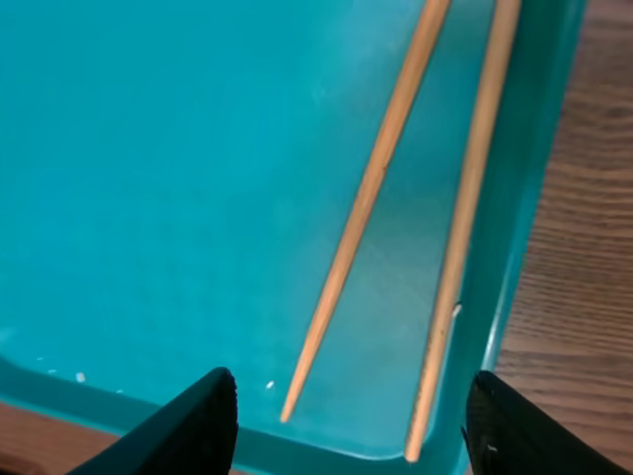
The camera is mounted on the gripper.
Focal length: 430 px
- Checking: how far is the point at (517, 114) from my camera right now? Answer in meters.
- 0.126 m
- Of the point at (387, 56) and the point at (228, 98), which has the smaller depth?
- the point at (387, 56)
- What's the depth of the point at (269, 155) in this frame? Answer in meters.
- 0.164 m
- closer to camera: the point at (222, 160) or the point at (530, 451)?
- the point at (530, 451)
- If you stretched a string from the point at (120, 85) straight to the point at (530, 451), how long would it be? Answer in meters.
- 0.180 m
